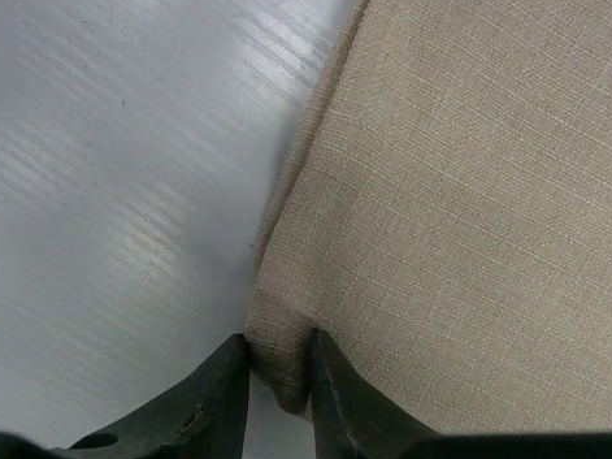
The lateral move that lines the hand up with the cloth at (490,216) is 5.8 cm to the right.
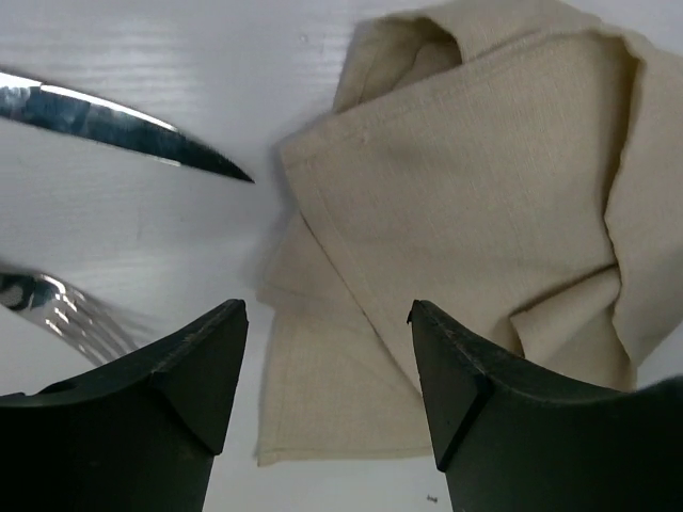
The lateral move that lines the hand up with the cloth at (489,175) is 7.5 cm to the right.
